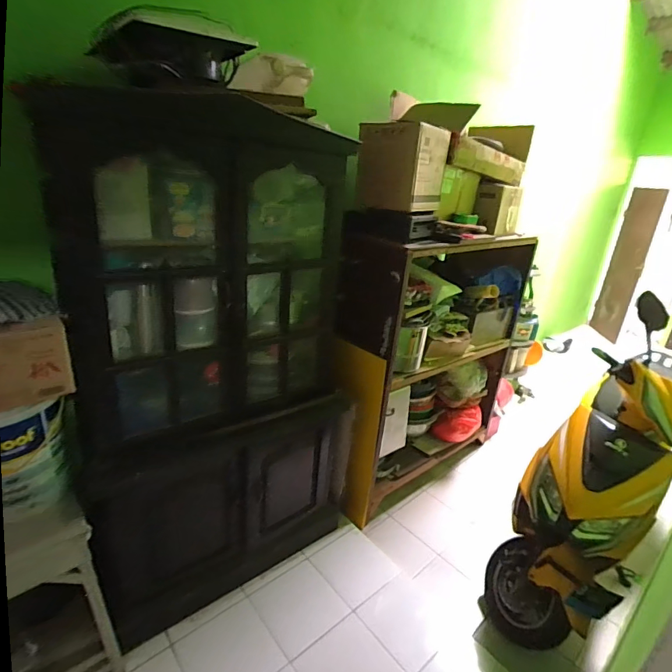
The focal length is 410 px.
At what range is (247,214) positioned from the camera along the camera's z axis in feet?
4.47

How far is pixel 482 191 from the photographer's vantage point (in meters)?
2.14

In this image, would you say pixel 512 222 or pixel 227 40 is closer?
pixel 227 40

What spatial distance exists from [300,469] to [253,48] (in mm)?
1609

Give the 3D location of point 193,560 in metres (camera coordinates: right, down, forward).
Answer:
(-0.555, 0.872, 1.596)

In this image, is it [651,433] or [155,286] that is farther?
[651,433]

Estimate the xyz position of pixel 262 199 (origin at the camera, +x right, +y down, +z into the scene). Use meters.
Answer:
(-0.246, -0.460, 1.385)

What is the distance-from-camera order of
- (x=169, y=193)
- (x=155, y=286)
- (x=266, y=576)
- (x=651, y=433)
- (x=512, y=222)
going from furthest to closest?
(x=512, y=222)
(x=266, y=576)
(x=651, y=433)
(x=155, y=286)
(x=169, y=193)

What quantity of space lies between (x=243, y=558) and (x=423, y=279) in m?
1.46

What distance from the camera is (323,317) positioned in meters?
1.79

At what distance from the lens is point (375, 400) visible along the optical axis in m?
1.89

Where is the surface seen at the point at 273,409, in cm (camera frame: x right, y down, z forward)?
(-26.7, 31.7, 176.8)

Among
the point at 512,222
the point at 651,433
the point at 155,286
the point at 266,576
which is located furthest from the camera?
the point at 512,222

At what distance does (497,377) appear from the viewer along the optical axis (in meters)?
2.73

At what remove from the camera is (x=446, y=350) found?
7.057 ft

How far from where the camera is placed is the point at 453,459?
8.590ft

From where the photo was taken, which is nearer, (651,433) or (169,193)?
(169,193)

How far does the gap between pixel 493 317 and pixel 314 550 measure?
1.62 m

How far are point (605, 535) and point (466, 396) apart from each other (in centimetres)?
119.7

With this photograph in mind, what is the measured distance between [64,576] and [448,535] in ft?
5.74

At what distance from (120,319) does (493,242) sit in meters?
1.70

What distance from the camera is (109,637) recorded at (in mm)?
1360

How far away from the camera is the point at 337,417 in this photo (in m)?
1.88
